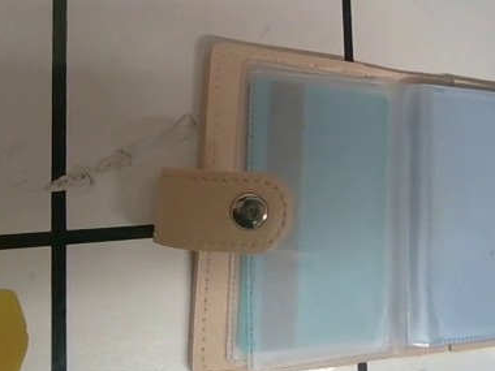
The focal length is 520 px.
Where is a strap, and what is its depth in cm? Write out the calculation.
Position in the image: (226, 210)
Edge pixels: (155, 207), (292, 216)
Span in the image = √((292 − 155)² + (216 − 207)²) = 137 px
Physical span ≈ 3.8 cm
Distance = focal length × physical span ÷ span in the image = 520 × 3.8 ÷ 137 = 14.4 cm
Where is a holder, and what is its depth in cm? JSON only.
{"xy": [371, 216], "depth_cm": 17.8}
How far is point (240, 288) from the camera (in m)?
0.160
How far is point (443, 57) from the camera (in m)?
0.209
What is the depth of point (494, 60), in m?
0.221
